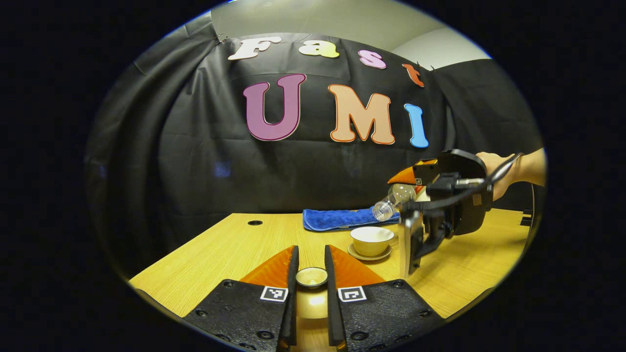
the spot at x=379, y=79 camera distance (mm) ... 626
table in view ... Yes
